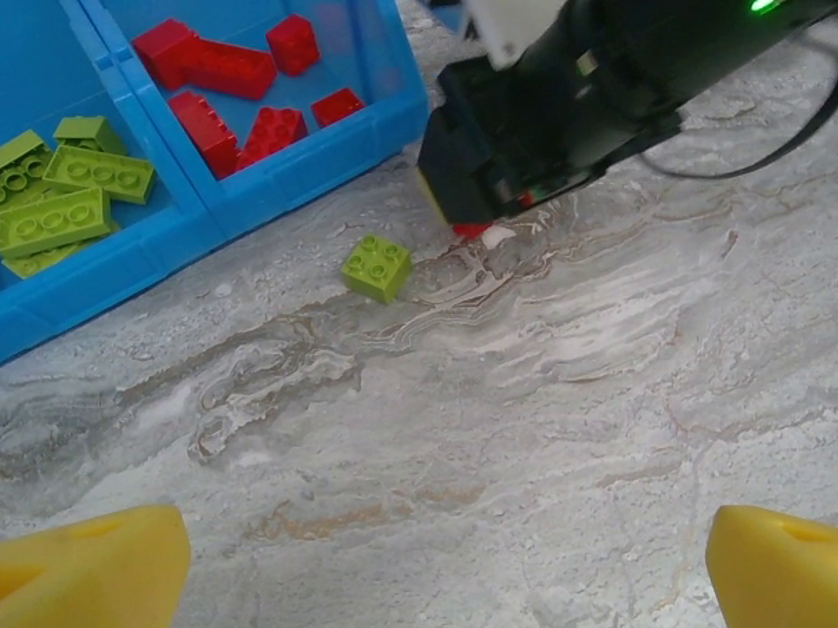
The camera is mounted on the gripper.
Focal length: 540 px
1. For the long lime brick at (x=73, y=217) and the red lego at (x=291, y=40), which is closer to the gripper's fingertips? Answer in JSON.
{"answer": "long lime brick"}
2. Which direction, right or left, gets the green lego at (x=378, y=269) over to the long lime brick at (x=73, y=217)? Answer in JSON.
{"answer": "left"}
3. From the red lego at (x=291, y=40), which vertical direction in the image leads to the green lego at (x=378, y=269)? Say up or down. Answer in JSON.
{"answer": "down"}
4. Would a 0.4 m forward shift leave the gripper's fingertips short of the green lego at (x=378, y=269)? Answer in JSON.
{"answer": false}
